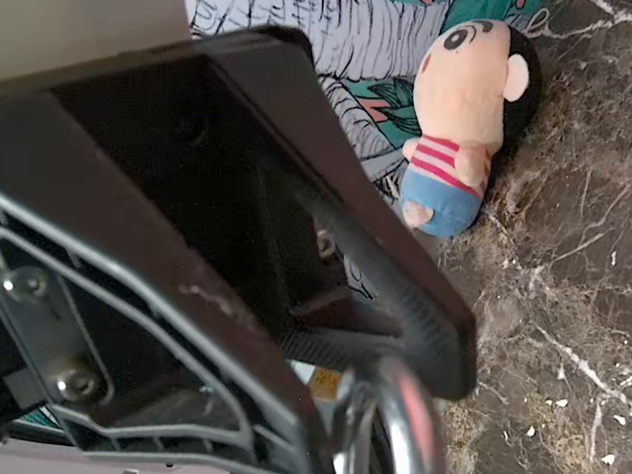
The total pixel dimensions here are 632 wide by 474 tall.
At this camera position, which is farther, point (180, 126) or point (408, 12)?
point (408, 12)

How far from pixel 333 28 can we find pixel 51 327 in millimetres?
555

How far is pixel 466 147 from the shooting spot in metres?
0.51

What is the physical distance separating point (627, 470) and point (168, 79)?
29.8cm

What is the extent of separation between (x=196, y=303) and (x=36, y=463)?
38.8cm

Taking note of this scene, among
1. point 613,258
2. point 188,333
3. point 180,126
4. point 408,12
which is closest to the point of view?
point 188,333

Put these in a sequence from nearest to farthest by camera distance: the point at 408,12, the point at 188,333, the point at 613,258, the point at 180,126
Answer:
the point at 188,333 < the point at 180,126 < the point at 613,258 < the point at 408,12

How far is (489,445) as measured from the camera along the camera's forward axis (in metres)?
0.41

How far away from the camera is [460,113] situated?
0.50 m

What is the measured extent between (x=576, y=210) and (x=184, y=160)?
360 mm

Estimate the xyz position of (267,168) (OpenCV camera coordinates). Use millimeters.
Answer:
(-8, -11, 121)

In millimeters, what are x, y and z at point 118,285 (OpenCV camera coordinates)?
(-30, 8, 97)

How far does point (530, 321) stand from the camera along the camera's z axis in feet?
1.37

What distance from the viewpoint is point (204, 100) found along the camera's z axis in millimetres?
136

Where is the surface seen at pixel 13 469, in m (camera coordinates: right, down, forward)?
(-0.194, 0.145, 0.402)

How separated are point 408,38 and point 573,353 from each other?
38.7cm

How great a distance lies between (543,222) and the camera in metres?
0.45

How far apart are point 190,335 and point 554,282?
1.244 feet

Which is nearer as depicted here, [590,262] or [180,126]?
[180,126]

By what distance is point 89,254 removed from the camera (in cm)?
9.2

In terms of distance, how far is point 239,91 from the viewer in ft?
0.40

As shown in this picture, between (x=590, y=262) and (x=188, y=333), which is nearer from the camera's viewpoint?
(x=188, y=333)

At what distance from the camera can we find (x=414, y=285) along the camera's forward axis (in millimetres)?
91
